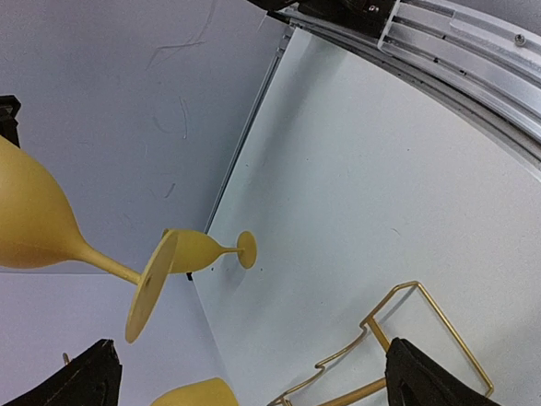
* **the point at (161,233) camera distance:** 78 cm.
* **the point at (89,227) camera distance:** 67 cm.
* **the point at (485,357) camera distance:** 24 cm.
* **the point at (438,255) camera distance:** 30 cm.
